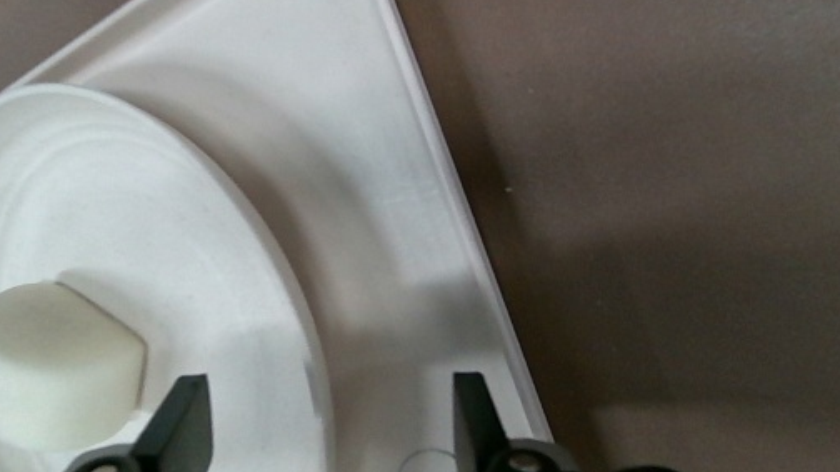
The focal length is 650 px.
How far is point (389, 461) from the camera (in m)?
0.187
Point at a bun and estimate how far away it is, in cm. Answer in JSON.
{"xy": [50, 364], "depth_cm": 20.2}
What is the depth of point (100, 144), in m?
0.220
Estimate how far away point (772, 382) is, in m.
0.140
